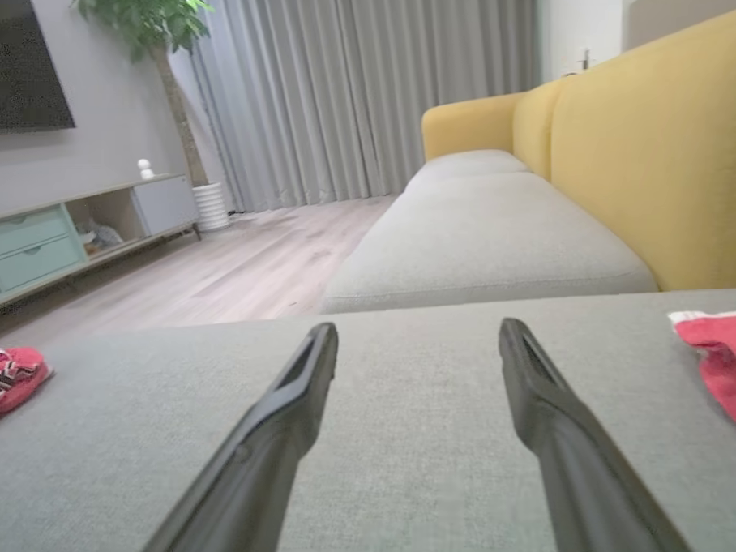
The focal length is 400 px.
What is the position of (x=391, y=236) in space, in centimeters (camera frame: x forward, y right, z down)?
(87.9, 5.3, -8.6)

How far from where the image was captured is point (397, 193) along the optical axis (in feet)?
12.757

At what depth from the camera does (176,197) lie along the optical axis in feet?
9.861

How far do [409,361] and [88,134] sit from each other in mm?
3221

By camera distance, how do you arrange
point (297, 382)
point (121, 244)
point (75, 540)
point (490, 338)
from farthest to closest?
point (121, 244) → point (490, 338) → point (75, 540) → point (297, 382)

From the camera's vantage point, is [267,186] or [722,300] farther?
[267,186]

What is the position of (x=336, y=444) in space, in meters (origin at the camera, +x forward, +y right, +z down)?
(0.269, -0.021, 0.115)

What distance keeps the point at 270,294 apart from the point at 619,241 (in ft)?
4.674

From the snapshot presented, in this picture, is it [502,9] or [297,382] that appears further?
[502,9]

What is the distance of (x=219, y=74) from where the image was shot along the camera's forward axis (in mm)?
3898

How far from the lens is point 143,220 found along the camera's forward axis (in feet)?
8.946

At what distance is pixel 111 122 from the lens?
9.757ft

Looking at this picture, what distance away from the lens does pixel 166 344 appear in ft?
1.672

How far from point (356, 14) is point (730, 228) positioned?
3.730 meters

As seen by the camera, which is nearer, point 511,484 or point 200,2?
point 511,484

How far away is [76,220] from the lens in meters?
2.609

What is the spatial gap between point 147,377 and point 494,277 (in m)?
0.470

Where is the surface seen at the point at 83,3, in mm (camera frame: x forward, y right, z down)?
(2813, -1843, -1772)

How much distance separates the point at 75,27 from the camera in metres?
2.784

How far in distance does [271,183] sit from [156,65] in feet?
4.177

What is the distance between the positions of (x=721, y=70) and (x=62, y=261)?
8.677 feet

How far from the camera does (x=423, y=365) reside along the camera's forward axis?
334 millimetres

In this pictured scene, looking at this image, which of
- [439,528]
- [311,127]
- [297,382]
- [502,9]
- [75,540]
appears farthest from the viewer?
[311,127]
